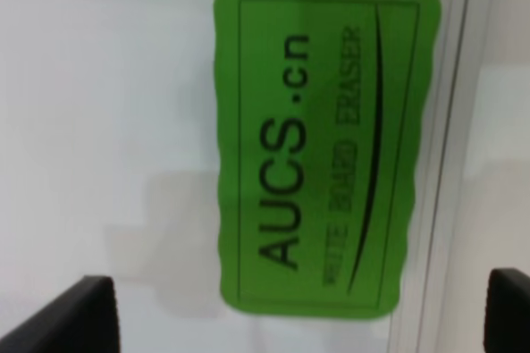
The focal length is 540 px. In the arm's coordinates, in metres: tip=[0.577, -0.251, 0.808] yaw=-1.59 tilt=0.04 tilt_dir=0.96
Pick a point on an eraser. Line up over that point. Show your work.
Eraser: pixel (324, 144)
Going straight down, the gripper lands at: (294, 188)
Error right in the picture ≈ 0.010 m
Error up in the picture ≈ 0.015 m
Picture right, in the arm's axes = (cos(yaw), sin(yaw)) = (cos(-1.59), sin(-1.59)) = (-0.019, -1.000)
Picture up, in the arm's axes = (-sin(yaw), cos(yaw)) = (1.000, -0.019)
Move = error right * picture right + error up * picture up = 0.010 * (-0.019, -1.000) + 0.015 * (1.000, -0.019) = (0.015, -0.010) m
Goal = tip + move = (0.577, -0.251) + (0.015, -0.010) = (0.592, -0.261) m
Length of the move = sqrt(0.015^2 + (-0.010)^2) = 0.018 m
Already lined up (within 0.02 m)? 0.018 < 0.02, so yes
